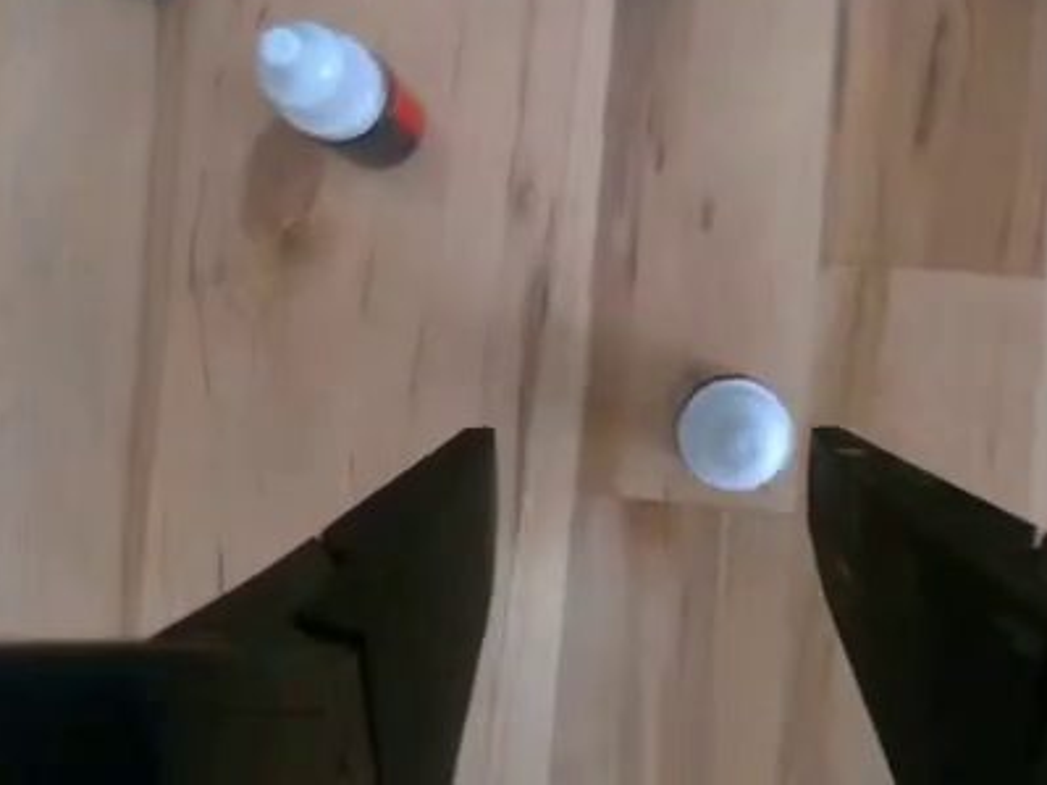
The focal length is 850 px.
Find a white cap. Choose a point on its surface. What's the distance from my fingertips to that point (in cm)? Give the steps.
Where the fingertips would meet: pixel (663, 459), depth: about 10.9 cm
White cap: pixel (733, 421), depth: about 12.8 cm
Forward = object depth - fingertip depth = 12.8 - 10.9 = 1.9 cm
Right of the fingertips: about 1.2 cm
Down from the fingertips: about -0.2 cm
Straight-line distance = sqrt(forward^2 + right^2 + down^2) = sqrt(1.9^2 + 1.2^2 + (-0.2)^2) = 2.3 cm
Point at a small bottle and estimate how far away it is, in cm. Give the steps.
Pixel: (337, 93)
Edges: (308, 133), (369, 51)
Size in the image = sqrt((369 - 308)^2 + (133 - 51)^2) = 102 px
Actual size: about 1.7 cm
Distance = focal length * actual size / size in the image = 850 * 1.7 / 102 = 14.2 cm
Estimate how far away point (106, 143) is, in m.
0.179
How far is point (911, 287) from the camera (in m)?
0.165
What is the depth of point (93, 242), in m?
0.178
